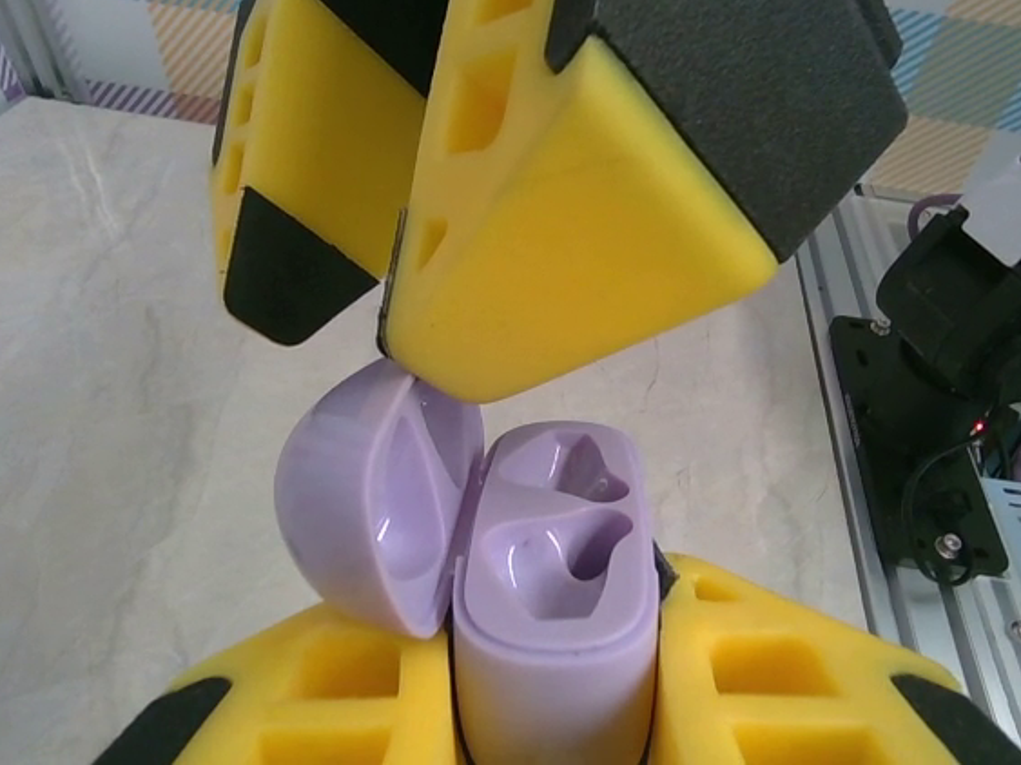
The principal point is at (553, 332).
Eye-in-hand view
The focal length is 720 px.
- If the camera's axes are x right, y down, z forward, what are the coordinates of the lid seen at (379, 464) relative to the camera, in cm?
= -1.6, 1.2, 6.5
